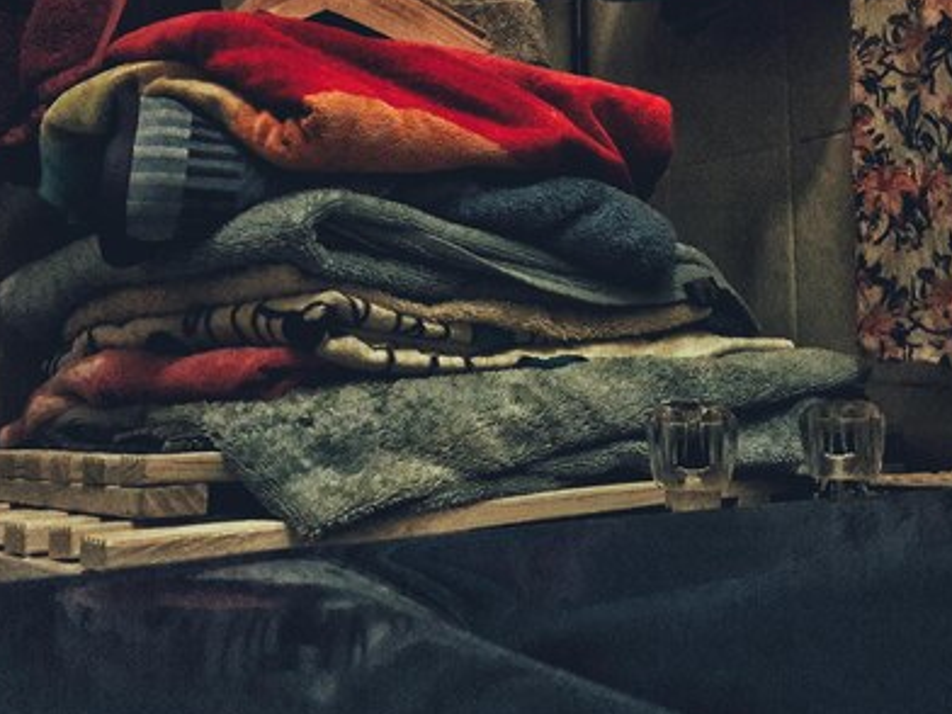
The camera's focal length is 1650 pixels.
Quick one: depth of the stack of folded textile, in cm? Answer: Approximately 87.5 centimetres
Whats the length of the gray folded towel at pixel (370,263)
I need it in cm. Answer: Approximately 39.4 centimetres
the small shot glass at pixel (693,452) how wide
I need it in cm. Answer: Approximately 4.7 centimetres
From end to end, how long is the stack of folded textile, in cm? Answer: Approximately 45.1 centimetres
